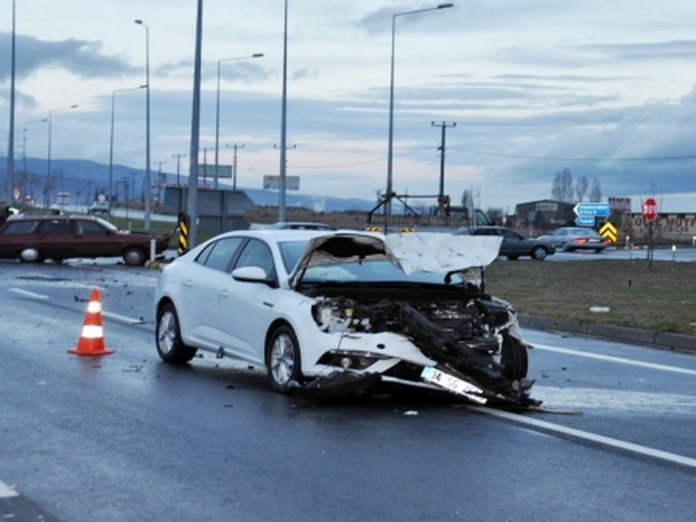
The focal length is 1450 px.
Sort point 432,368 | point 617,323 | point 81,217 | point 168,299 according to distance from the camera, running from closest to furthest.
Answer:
1. point 432,368
2. point 168,299
3. point 617,323
4. point 81,217

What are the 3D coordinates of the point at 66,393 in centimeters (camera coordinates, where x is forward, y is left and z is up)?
(1245, 242, -114)

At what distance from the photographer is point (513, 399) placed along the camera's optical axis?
11.9 metres

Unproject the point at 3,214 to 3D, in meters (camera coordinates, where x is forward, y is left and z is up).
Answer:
(56.34, 13.36, 1.81)

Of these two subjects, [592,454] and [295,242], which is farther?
[295,242]

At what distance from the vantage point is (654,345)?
19.5m

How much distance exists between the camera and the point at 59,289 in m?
28.5

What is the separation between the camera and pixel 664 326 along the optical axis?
67.7 feet

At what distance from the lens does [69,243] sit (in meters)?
41.2

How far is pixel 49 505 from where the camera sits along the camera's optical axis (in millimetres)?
7726

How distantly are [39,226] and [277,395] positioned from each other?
1173 inches

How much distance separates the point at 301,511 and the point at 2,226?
34.6 metres

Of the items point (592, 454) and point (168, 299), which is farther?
point (168, 299)

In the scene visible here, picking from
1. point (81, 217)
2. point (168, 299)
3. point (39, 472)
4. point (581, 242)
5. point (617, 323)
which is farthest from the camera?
point (581, 242)

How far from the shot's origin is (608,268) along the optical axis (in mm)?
44352

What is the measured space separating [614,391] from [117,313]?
406 inches

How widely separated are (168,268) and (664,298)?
1445cm

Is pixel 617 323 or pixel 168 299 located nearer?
pixel 168 299

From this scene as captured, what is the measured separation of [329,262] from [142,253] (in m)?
29.0

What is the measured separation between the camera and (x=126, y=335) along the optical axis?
18.4 meters

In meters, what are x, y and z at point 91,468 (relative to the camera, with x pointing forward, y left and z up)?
(8.86, 1.57, -1.27)

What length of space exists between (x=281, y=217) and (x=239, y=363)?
36087 millimetres

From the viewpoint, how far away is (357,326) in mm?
12156
